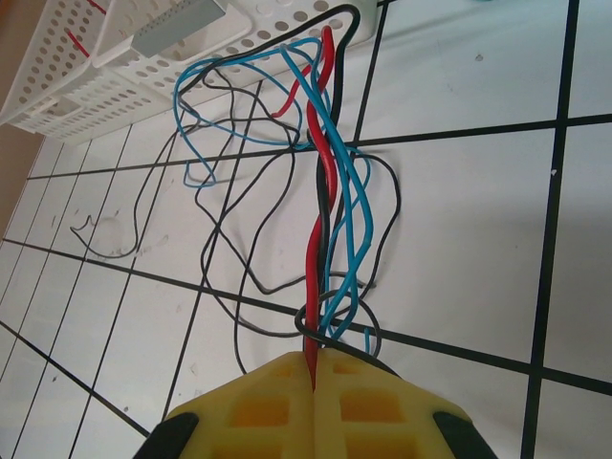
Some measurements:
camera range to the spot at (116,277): 333 mm
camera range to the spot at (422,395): 69 mm
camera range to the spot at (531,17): 176 mm
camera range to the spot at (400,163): 195 mm
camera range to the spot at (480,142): 173 mm
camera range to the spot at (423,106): 197 mm
